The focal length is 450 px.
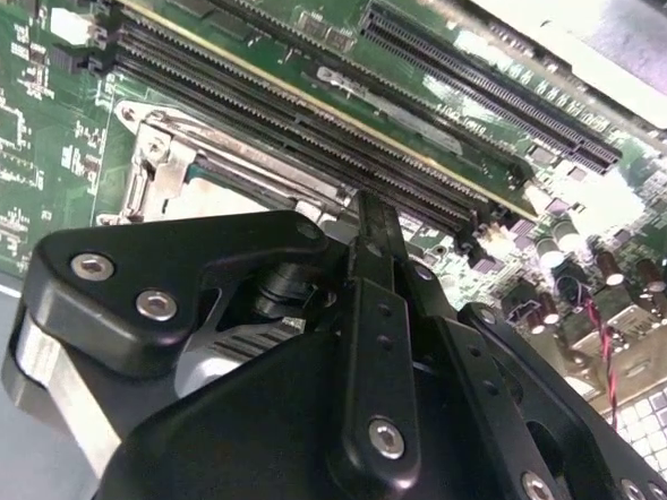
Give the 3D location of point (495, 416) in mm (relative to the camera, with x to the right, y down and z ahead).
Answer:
(27, 28, 75)

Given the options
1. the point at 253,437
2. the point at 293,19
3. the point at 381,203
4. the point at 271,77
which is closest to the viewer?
the point at 253,437

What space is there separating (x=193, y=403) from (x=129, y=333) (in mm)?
14

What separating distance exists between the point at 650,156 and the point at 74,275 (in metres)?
0.169

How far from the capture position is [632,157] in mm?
147

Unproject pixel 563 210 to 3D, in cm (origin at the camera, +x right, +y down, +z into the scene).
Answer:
(8.5, -1.4, 16.4)

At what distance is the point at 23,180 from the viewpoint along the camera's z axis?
18.4 cm

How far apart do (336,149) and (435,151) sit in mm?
40

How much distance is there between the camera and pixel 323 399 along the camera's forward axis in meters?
0.073

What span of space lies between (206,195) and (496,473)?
13.6cm

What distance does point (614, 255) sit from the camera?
173mm

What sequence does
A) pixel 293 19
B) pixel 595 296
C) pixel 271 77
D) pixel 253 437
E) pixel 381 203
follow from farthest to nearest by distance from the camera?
pixel 595 296 > pixel 381 203 > pixel 293 19 > pixel 271 77 > pixel 253 437

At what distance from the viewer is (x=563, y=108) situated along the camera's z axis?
0.139 m

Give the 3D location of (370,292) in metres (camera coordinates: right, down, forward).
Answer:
(0.008, 0.009, 0.094)

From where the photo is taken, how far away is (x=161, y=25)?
0.132 m

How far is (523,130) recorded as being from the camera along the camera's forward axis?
5.72 inches

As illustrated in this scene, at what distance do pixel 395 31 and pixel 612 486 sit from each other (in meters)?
0.115

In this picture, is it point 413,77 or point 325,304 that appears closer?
point 325,304

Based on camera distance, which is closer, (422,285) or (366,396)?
(366,396)

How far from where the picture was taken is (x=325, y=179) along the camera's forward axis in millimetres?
166

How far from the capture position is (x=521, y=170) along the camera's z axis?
14.4 centimetres

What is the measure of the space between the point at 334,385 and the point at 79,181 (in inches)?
6.19

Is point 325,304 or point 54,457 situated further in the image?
point 54,457
